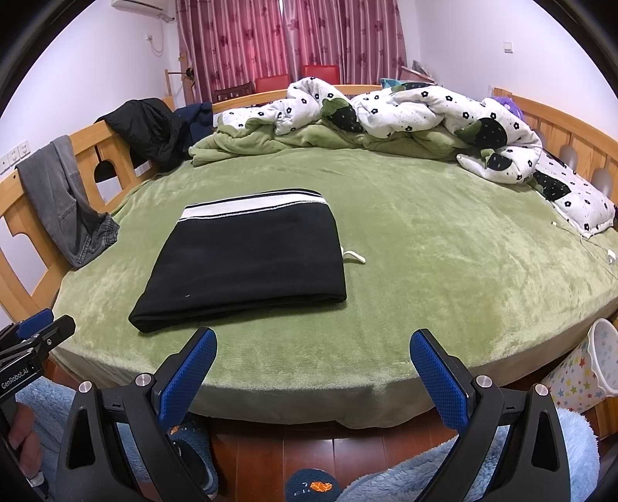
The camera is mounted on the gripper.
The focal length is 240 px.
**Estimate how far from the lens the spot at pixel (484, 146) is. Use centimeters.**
The spot at pixel (484, 146) sits about 60.8 cm away.

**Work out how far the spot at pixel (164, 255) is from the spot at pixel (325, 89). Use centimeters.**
Around 85.3 cm, point to point.

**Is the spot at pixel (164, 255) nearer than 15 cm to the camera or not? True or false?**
False.

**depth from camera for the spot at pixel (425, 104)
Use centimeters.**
I'd say 63.5 cm.

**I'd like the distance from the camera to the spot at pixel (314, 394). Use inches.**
It's 10.1 in away.

